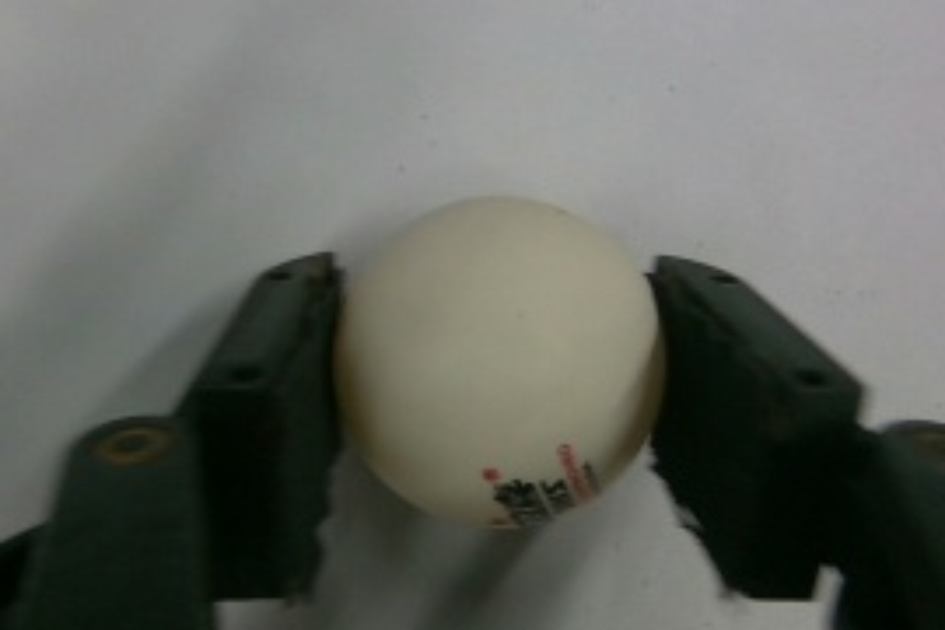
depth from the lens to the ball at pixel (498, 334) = 7.5 cm
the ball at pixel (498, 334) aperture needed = 3.5 cm
